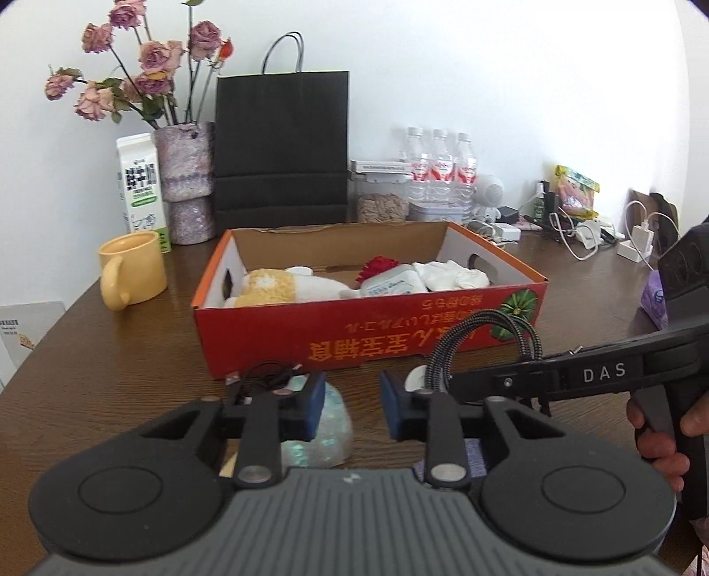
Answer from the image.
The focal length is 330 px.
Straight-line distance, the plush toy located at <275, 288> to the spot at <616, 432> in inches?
13.3 inches

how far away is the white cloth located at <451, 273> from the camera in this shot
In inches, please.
13.6 inches

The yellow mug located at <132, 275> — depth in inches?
14.2 inches

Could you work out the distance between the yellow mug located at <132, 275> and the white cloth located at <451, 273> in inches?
15.4 inches

